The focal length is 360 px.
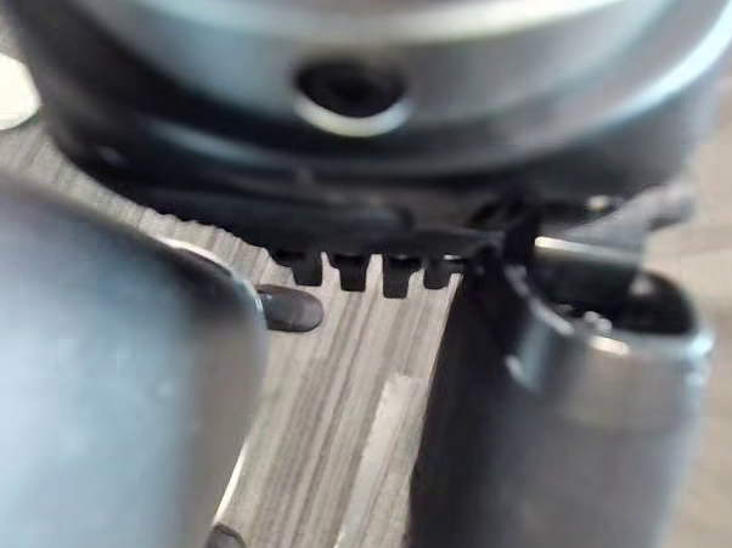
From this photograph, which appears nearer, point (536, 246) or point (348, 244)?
point (536, 246)

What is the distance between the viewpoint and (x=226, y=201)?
65 millimetres

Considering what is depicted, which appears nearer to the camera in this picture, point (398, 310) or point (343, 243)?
point (343, 243)

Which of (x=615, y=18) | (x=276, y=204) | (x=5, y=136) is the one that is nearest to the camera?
(x=615, y=18)

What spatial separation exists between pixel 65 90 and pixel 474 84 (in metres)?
0.06

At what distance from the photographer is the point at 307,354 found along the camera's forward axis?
0.57 metres

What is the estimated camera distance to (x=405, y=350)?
58.6 centimetres

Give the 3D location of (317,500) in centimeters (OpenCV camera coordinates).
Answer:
(-7.7, 36.4, 56.2)

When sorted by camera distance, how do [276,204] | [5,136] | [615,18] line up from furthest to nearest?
[5,136]
[276,204]
[615,18]

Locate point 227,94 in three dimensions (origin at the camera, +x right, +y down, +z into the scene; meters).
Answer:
(-0.018, -0.024, 0.051)

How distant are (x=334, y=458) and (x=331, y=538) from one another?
13.2 centimetres

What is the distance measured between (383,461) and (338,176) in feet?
2.01

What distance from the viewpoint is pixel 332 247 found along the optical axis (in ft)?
0.28

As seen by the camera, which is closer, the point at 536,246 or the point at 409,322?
the point at 536,246

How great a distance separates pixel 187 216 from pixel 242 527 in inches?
25.54

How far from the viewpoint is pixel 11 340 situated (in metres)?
0.04

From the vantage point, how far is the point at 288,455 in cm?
56.1

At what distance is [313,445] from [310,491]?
0.246ft

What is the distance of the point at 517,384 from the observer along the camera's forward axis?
0.161ft

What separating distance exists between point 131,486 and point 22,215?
3.9cm

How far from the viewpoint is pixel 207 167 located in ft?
0.19

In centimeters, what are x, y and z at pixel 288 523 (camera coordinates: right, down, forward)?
(-12.3, 39.8, 55.6)

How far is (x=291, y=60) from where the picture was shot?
1.89 inches
